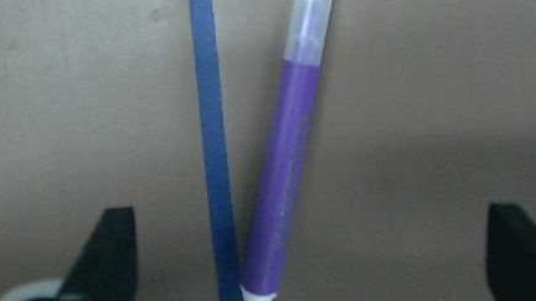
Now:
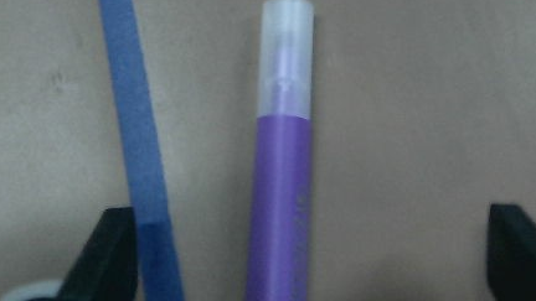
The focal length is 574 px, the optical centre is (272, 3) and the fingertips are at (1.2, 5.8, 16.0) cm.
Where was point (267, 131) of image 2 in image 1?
[287, 72]
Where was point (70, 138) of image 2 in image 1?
[162, 55]
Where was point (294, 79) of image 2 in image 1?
[311, 39]
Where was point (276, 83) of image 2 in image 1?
[297, 40]
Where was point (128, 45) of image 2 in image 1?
out of view
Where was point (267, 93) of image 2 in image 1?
[291, 45]
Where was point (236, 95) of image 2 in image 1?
[273, 38]
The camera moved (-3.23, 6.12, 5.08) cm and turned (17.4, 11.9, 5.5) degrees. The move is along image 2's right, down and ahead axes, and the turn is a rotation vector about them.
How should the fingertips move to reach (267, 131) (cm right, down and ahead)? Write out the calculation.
In image 1: (287, 72)
Lens distortion: small
With the camera's turn undone = (287, 72) rotated by (-17.4, -11.9, -5.5) degrees = (178, 269)
Shift in y = 269 − 131 = 138 px
Pixels from centre = 269 − 3 = 266 px
Depth = (focal length × move down − pixels from centre × move ahead) ÷ shift = (574 × 6.12 − 266 × 5.08) ÷ 138 = (3512.88 − 1351.28) ÷ 138 = 2161.6 ÷ 138 = 15.7 cm
Right of the camera = (x − centre x) × depth ÷ focal length = (267 − 272) × 15.7 ÷ 574 = -0.1 cm
Down from the camera = (y − centre y) × depth ÷ focal length = (131 − 3) × 15.7 ÷ 574 = 3.5 cm
Offset = (right, down, depth) − fingertips = (-0.1, 3.5, 15.7) − (1.2, 5.8, 16.0) = (-1.3, -2.3, -0.3) cm
Between the fingers? no
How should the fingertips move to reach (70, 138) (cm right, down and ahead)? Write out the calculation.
In image 1: (162, 55)
Lens distortion: small
With the camera's turn undone = (162, 55) rotated by (-17.4, -11.9, -5.5) degrees = (31, 271)
Shift in y = 271 − 138 = 133 px
Pixels from centre = 271 − 3 = 268 px
Depth = (focal length × move down − pixels from centre × move ahead) ÷ shift = (574 × 6.12 − 268 × 5.08) ÷ 133 = (3512.88 − 1361.44) ÷ 133 = 2151.44 ÷ 133 = 16.2 cm
Right of the camera = (x − centre x) × depth ÷ focal length = (70 − 272) × 16.2 ÷ 574 = -5.7 cm
Down from the camera = (y − centre y) × depth ÷ focal length = (138 − 3) × 16.2 ÷ 574 = 3.8 cm
Offset = (right, down, depth) − fingertips = (-5.7, 3.8, 16.2) − (1.2, 5.8, 16.0) = (-6.9, -2.0, 0.2) cm
Between the fingers? no
